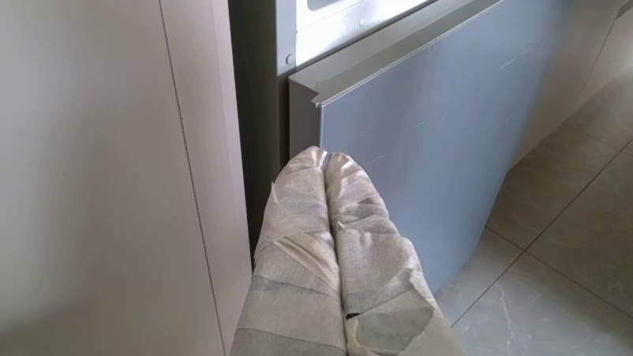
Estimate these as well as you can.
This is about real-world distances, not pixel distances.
| straight-line distance pixel (411, 211) to pixel (174, 298) | 390 mm |
| depth to pixel (597, 79) | 1690 mm |
| deeper of pixel (121, 290) and pixel (411, 211) | pixel (411, 211) |
| pixel (257, 58) distance from lens | 509 mm |
| depth at pixel (334, 112) | 507 mm |
| nearer item, pixel (174, 298) vs pixel (496, 110) | pixel (174, 298) |
| dist pixel (257, 58) to pixel (496, 110) | 498 mm |
